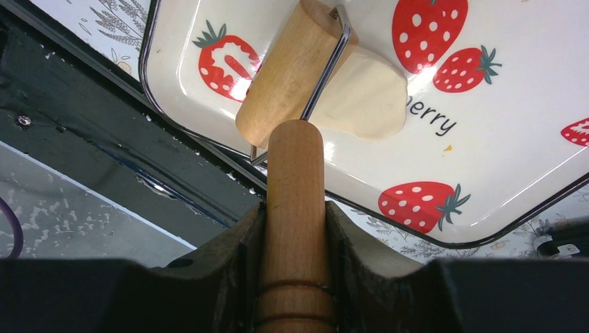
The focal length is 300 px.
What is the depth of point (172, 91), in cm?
23.3
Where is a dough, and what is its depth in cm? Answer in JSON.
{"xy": [358, 110], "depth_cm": 23.0}
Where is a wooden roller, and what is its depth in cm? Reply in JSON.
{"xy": [295, 306], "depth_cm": 9.9}
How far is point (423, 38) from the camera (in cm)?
20.1
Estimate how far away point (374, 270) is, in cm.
6.5
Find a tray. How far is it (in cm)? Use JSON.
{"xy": [485, 156], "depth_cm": 25.7}
